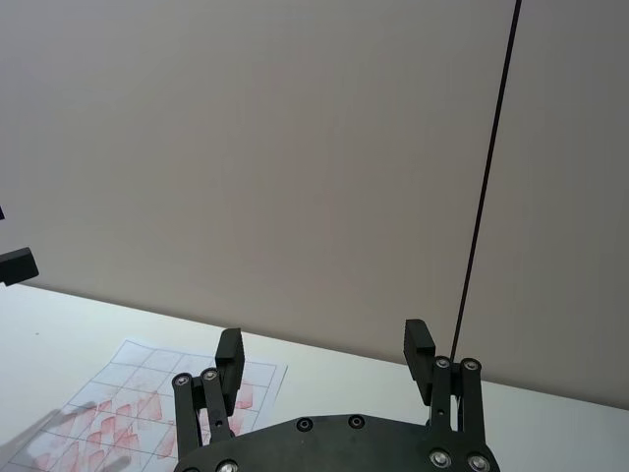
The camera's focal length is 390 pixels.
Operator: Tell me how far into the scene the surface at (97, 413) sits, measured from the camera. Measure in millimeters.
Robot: 395
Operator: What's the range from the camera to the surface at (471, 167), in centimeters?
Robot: 35.7
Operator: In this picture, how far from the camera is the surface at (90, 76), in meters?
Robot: 0.440
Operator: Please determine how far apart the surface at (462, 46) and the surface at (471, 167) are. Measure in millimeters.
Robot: 104
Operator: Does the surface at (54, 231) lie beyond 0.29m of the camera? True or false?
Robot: True.
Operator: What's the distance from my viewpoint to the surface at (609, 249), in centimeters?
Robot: 35.0
